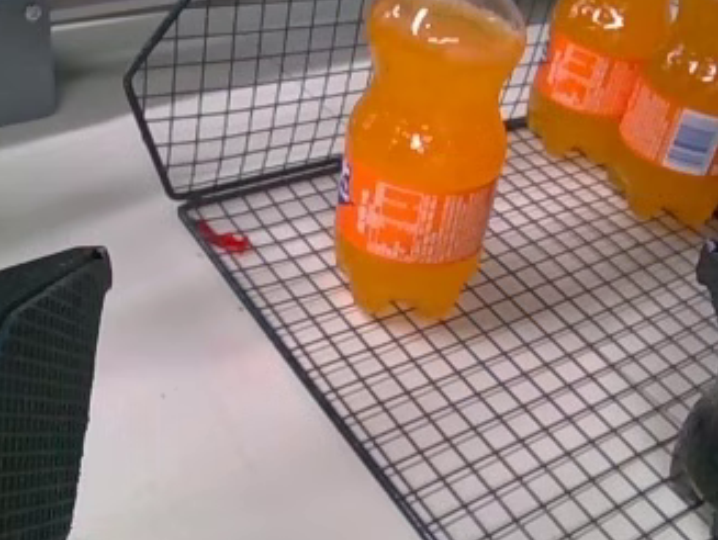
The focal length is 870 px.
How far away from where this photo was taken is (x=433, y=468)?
0.310 meters

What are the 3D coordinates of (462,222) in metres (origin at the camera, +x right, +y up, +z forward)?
(0.039, 0.019, 0.334)

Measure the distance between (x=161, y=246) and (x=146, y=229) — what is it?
0.014 metres

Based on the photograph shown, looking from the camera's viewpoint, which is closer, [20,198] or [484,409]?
[484,409]

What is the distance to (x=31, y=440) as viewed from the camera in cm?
7.6

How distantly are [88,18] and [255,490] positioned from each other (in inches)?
10.91

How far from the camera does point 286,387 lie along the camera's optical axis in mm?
330

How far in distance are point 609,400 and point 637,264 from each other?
0.310ft

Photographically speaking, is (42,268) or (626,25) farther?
(626,25)

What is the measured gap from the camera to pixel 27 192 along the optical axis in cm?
40.1

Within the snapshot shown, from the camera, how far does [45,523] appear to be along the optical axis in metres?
0.079

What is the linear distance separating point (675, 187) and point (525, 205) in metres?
0.072

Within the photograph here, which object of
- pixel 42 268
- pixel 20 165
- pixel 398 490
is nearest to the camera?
pixel 42 268

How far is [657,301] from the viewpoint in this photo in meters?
0.400

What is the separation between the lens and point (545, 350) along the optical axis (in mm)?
368

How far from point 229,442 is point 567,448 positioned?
125 mm

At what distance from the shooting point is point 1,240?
371 millimetres

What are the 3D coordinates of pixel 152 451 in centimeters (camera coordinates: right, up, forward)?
(-7.1, -6.2, 29.8)

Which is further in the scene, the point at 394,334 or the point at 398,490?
the point at 394,334

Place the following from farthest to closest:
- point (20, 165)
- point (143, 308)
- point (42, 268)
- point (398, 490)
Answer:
point (20, 165) → point (143, 308) → point (398, 490) → point (42, 268)

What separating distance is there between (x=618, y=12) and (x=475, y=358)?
196 mm

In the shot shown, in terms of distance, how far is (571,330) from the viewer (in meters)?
0.380

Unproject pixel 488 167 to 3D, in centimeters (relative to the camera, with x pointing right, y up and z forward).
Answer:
(4.8, 3.9, 32.6)
